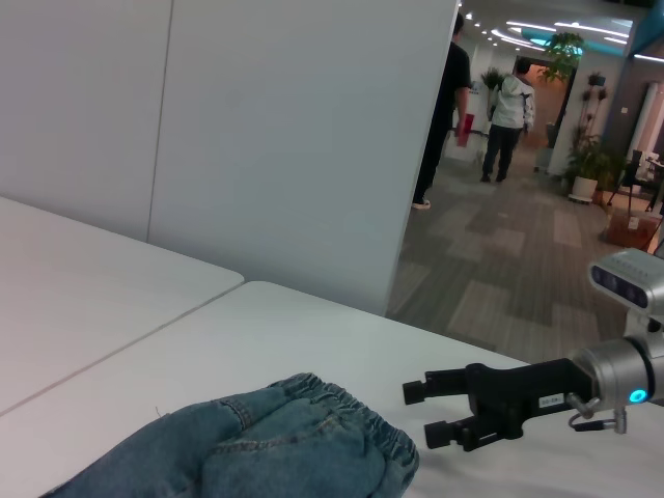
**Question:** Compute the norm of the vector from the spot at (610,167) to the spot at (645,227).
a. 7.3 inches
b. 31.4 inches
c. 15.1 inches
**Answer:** b

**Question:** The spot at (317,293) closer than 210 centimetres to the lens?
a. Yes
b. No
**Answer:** a

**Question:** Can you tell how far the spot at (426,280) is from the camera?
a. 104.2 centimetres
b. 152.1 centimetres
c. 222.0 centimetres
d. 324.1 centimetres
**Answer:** d

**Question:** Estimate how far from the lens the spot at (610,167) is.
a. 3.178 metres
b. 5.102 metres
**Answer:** b

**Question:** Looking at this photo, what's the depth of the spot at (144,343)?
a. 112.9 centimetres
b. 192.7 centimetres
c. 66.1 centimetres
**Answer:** c

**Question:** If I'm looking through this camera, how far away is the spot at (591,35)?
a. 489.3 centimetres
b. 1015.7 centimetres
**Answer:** a

